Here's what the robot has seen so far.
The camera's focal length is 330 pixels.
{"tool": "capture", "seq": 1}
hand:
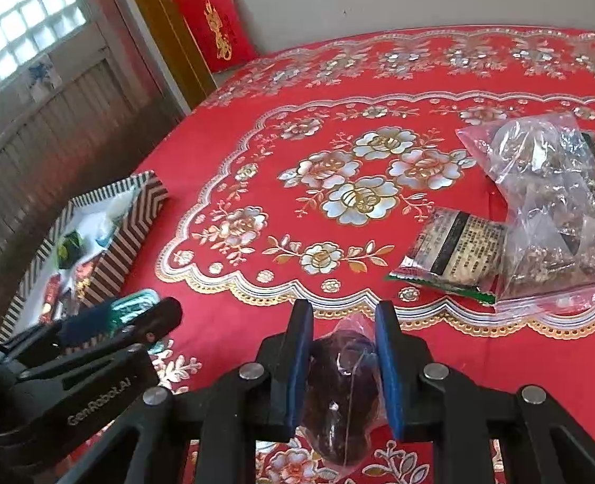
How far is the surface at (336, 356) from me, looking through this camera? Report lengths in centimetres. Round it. Its depth is about 10 cm.
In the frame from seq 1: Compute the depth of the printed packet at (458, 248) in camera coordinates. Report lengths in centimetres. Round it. Roughly 17 cm.
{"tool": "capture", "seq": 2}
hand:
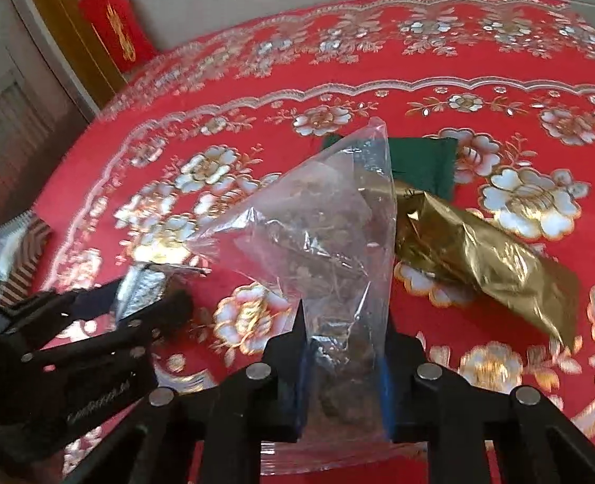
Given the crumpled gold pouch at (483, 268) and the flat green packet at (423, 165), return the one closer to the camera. The crumpled gold pouch, by the look of it.
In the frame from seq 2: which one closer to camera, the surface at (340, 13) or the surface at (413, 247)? The surface at (413, 247) is nearer.
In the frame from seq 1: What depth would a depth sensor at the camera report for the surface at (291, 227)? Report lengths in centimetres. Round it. Roughly 26 cm from the viewpoint.
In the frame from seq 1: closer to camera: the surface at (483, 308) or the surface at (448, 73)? The surface at (483, 308) is nearer.
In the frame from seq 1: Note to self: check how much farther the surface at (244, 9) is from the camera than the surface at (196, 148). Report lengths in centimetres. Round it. 16 cm.
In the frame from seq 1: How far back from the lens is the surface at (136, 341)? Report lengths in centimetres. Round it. The camera is 14 cm from the surface at (136, 341).
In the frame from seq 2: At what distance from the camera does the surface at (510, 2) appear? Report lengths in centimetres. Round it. Estimated at 30 cm.
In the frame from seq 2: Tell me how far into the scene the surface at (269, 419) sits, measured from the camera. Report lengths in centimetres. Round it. Looks like 7 cm.
